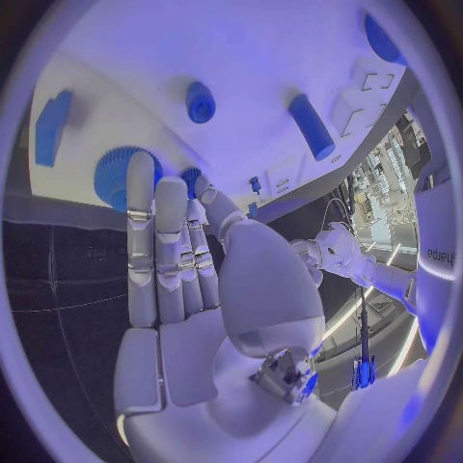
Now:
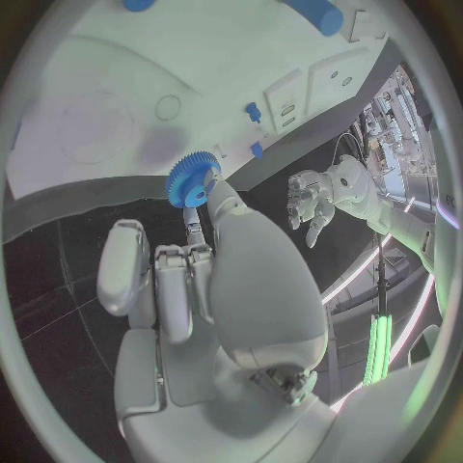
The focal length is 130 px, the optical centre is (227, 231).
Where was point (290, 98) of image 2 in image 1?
[286, 175]
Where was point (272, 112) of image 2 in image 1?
[270, 185]
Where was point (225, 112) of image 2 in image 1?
[232, 182]
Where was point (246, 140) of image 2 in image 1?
[245, 201]
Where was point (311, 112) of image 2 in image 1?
[302, 181]
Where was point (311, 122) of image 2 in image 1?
[302, 188]
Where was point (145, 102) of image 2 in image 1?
[174, 169]
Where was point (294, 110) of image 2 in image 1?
[288, 182]
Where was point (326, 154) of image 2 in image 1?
[316, 214]
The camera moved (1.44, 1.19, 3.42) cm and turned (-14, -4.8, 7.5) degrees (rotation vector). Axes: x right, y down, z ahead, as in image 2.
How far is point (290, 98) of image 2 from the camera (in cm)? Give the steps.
In image 1: (286, 175)
Lens distortion: too large to triangulate
Estimated depth: about 13.1 cm
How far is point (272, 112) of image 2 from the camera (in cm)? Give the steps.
In image 1: (270, 185)
Lens distortion: too large to triangulate
Estimated depth: about 14.9 cm
